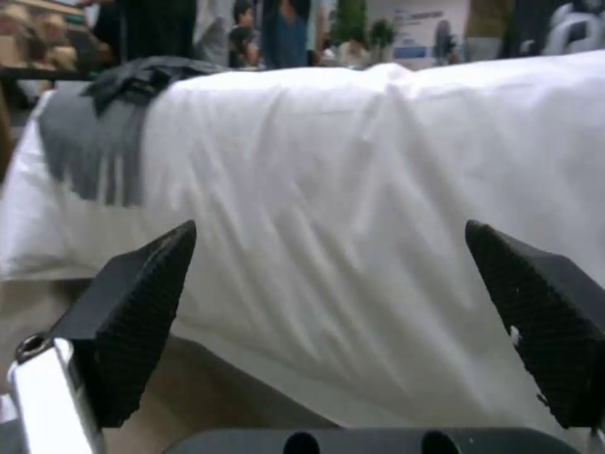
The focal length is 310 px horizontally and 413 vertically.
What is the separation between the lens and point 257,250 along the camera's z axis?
382mm

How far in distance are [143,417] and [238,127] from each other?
23.56 inches

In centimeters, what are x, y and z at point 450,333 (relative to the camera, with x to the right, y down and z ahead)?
(12.8, 7.0, 26.6)

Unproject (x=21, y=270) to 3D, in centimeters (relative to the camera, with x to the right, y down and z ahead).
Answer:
(-62.2, 7.4, 67.3)

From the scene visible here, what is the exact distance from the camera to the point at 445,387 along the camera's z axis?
10.92 inches

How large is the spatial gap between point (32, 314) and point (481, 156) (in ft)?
3.217

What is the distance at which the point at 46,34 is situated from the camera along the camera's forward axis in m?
1.814

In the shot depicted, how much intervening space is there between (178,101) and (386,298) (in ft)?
1.181

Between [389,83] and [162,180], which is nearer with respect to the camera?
[389,83]

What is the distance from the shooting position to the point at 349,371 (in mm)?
339

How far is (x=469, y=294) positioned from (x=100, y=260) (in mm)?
666

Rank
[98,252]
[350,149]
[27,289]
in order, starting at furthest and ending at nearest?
[27,289] > [98,252] > [350,149]

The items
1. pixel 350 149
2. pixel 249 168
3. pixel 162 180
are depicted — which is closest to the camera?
pixel 350 149

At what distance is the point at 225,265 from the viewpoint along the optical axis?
0.415 m

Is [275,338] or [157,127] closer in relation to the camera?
[275,338]

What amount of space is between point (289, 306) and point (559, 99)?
0.288m

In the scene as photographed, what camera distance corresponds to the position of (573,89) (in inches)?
8.62

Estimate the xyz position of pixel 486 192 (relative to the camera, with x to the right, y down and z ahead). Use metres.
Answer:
(0.145, -0.020, 0.242)

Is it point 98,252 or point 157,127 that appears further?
point 98,252

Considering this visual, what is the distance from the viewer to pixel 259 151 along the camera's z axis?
0.369 metres

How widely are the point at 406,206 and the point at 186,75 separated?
390mm

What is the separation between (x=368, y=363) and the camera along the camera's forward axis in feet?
1.055

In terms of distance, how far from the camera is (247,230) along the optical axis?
38.7 cm
